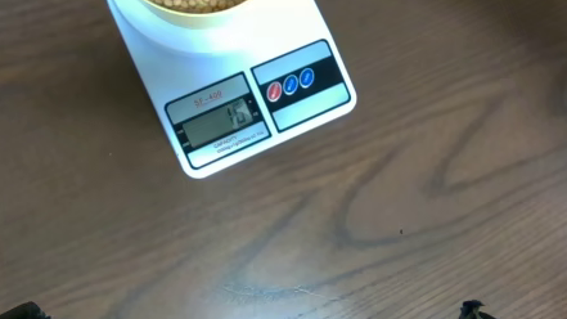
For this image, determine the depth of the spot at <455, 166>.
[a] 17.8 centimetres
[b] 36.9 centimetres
b
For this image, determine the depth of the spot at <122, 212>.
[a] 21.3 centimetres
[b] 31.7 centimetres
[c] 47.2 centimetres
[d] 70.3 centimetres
b
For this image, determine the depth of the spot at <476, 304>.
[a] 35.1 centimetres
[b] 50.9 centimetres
a
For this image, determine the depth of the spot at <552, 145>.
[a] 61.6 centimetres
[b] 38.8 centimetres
b
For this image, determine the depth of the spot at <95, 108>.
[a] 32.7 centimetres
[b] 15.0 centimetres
a
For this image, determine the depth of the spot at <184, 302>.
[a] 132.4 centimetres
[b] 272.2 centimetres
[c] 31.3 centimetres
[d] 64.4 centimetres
c
